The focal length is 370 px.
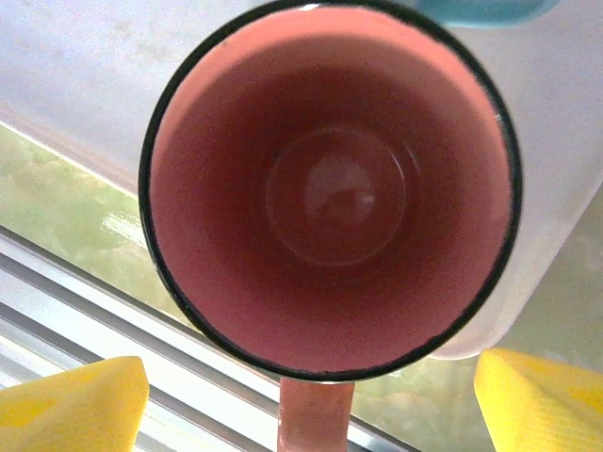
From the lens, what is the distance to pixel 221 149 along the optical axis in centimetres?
12.0

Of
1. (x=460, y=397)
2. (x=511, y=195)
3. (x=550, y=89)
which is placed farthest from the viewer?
(x=460, y=397)

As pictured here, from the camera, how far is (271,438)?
21.2cm

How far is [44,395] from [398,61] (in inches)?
4.19

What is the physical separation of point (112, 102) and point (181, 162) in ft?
0.472

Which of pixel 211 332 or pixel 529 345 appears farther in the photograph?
pixel 529 345

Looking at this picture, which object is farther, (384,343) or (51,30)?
(51,30)

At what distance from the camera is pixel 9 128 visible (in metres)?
0.208

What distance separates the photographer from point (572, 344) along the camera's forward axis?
7.58 inches

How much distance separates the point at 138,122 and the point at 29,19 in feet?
0.285

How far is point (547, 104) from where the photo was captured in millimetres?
181

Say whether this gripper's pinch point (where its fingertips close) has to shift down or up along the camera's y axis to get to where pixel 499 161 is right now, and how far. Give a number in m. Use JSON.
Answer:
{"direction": "up", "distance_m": 0.051}

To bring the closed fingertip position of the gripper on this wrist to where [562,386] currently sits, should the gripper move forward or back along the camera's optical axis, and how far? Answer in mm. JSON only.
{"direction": "back", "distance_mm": 24}

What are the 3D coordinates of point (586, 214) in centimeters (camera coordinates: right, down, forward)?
(14.5, -0.6, 18.6)

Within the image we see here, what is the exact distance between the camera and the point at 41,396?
0.233 ft

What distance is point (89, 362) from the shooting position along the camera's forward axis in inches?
8.86

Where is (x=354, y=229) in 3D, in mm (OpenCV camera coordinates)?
(26, 1, 191)

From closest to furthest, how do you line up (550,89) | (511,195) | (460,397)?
1. (511,195)
2. (550,89)
3. (460,397)

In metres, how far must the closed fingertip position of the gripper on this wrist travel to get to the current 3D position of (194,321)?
0.032

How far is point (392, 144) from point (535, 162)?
0.076m

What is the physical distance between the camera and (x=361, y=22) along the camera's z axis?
81 mm

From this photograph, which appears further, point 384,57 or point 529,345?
point 529,345

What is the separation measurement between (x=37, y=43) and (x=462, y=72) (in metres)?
0.240

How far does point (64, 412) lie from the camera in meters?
0.065

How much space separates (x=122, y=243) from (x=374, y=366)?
18.2 cm

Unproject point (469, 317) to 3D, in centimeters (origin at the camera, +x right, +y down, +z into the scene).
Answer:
(3.6, 2.0, 8.0)

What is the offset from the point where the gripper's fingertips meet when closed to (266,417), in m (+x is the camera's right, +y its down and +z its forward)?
(-0.024, 0.074, 0.118)
